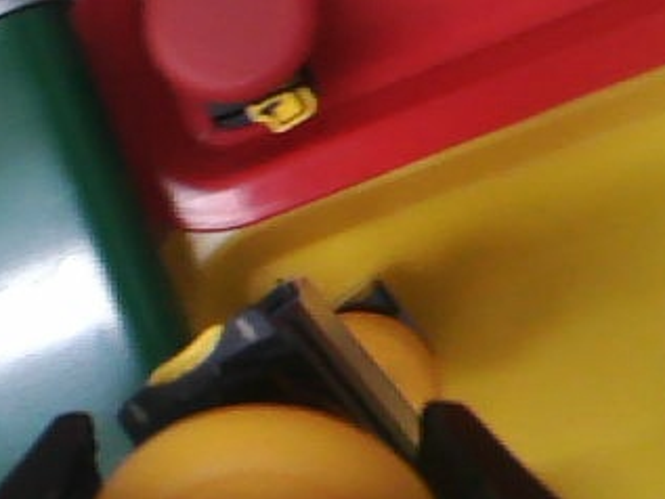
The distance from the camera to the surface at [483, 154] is 30.1cm.
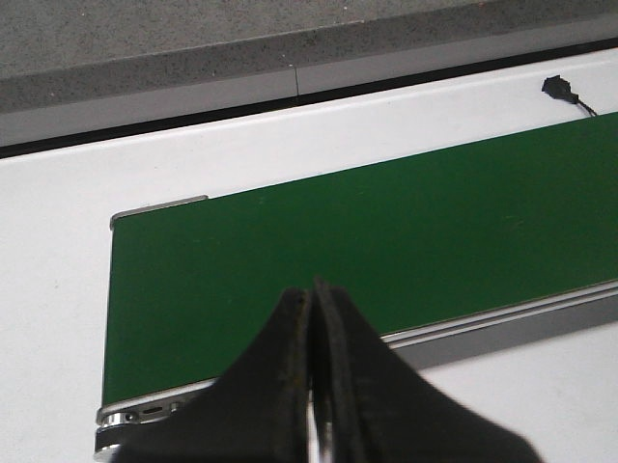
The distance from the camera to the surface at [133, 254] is 35.7cm.
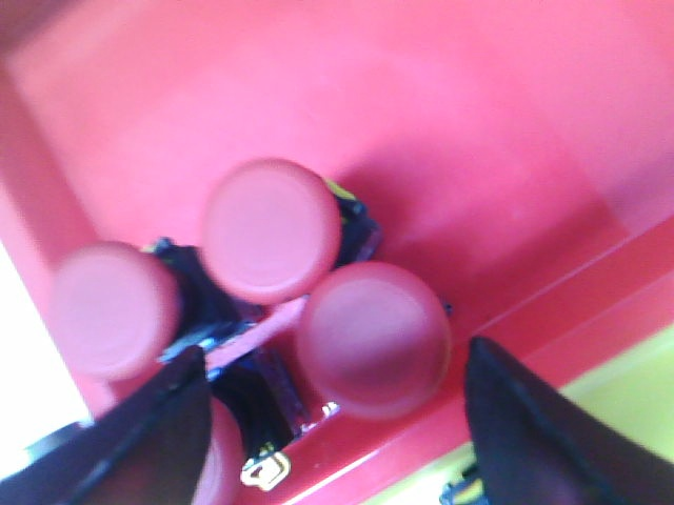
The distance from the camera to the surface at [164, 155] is 22.2cm.
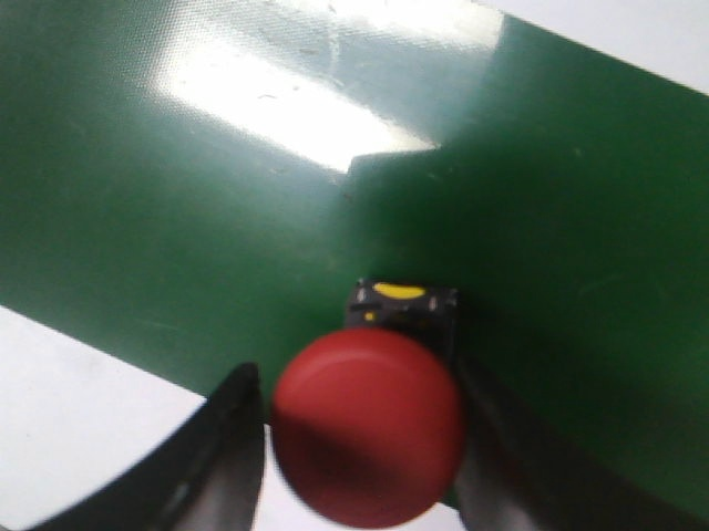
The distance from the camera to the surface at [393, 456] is 9.3cm.
